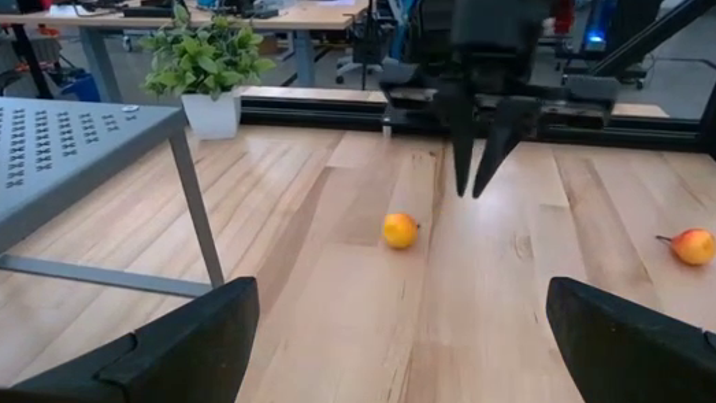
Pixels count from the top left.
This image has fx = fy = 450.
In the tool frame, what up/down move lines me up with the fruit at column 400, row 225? down: 0.083 m
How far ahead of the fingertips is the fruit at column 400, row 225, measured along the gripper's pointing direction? 0.279 m
